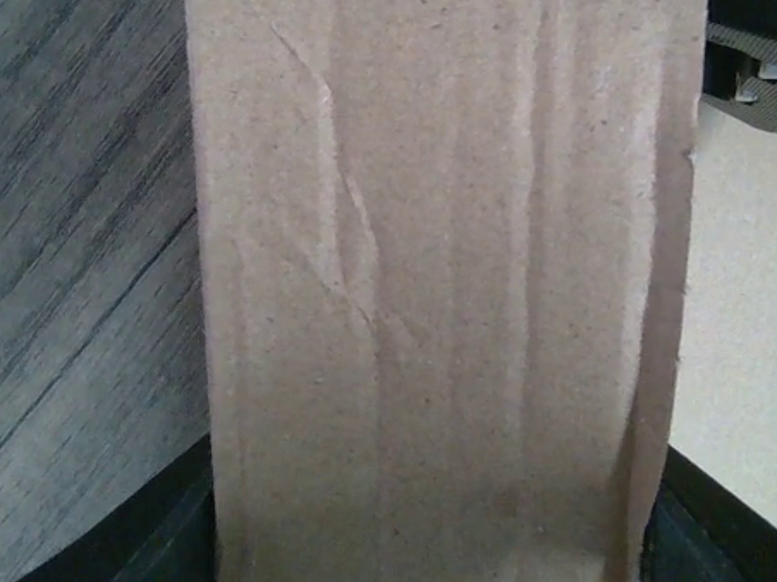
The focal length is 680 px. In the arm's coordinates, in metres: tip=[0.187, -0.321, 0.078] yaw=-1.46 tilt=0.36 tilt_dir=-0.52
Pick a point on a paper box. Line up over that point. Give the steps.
Paper box: pixel (435, 220)
Where the gripper would land: (428, 453)
Gap right in the picture ~ -0.005 m
Gap up in the picture ~ 0.038 m
Picture right, in the arm's axes = (cos(yaw), sin(yaw)) = (cos(-1.46), sin(-1.46)) = (0.111, -0.994)
Picture up, in the arm's axes = (-sin(yaw), cos(yaw)) = (0.994, 0.111)
Move = gap right * picture right + gap up * picture up = -0.005 * (0.111, -0.994) + 0.038 * (0.994, 0.111) = (0.037, 0.009) m
Target = tip + move = (0.187, -0.321) + (0.037, 0.009) = (0.224, -0.312) m
Distance to move = sqrt(0.037**2 + 0.009**2) = 0.038 m
Lined up before moving (within 0.02 m)? 0.038 >= 0.02, so no
